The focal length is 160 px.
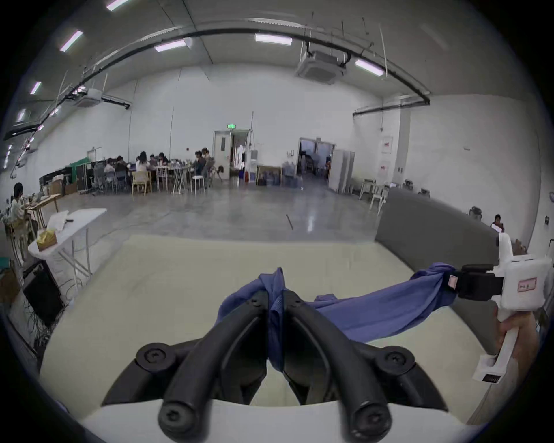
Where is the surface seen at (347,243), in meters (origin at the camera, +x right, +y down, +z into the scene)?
(0.525, 0.158, 1.149)

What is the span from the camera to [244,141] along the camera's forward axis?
20.413 feet

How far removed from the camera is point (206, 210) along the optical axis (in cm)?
302.9

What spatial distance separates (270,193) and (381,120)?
23.562ft

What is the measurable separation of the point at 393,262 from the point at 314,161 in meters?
7.46

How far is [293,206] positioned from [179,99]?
6.64 m

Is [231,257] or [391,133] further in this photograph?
[391,133]

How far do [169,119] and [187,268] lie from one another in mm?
7562

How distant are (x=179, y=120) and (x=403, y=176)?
409.26 inches

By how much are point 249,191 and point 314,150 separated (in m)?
4.28

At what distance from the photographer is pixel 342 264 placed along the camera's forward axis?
2.961ft

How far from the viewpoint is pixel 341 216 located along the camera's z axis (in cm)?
363.3

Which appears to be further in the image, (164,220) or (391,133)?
(391,133)

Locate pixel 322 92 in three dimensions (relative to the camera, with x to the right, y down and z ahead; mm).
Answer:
(1979, -5732, 5550)

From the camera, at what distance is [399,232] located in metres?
0.99

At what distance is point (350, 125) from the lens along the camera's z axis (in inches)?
247.85

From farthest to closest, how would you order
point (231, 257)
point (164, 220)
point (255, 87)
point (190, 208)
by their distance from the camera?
1. point (255, 87)
2. point (190, 208)
3. point (164, 220)
4. point (231, 257)

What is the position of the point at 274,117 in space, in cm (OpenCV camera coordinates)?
(-9.7, -431.7, 586.8)

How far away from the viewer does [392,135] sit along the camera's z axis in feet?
18.78

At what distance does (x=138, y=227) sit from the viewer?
1.98m

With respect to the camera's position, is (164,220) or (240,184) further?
(240,184)

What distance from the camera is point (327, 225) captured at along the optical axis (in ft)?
9.80

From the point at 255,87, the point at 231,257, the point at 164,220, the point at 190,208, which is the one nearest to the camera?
the point at 231,257
